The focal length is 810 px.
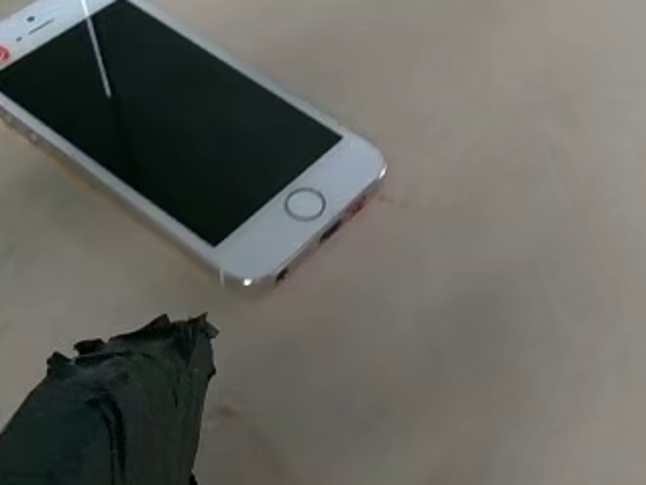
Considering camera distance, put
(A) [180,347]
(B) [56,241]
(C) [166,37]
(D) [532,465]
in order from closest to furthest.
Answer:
(A) [180,347] → (D) [532,465] → (B) [56,241] → (C) [166,37]

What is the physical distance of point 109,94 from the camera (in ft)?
0.778

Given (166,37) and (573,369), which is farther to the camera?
(166,37)

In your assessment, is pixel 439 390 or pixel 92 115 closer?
pixel 439 390

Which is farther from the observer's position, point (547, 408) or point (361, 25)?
point (361, 25)

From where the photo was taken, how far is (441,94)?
241 mm

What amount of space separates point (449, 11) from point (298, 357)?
5.42 inches

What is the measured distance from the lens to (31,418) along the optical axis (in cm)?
7.2

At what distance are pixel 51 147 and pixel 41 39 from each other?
45 mm

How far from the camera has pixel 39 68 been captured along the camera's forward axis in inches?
9.59

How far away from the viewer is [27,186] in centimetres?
22.1

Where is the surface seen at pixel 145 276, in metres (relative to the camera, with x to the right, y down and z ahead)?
(-0.043, 0.008, 0.202)

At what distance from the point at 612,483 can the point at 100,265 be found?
0.132 meters

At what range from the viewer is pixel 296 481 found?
0.168 metres

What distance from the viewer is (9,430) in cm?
7.1

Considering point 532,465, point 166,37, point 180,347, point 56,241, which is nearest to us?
point 180,347

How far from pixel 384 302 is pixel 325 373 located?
0.024m

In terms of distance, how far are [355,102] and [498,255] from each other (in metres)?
0.067

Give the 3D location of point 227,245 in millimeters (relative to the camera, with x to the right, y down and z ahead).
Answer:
(-24, 1, 206)

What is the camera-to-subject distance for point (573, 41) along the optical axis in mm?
255

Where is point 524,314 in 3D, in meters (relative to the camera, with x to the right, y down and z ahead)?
(0.050, 0.018, 0.194)

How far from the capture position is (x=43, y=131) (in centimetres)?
22.8

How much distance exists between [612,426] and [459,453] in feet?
0.118
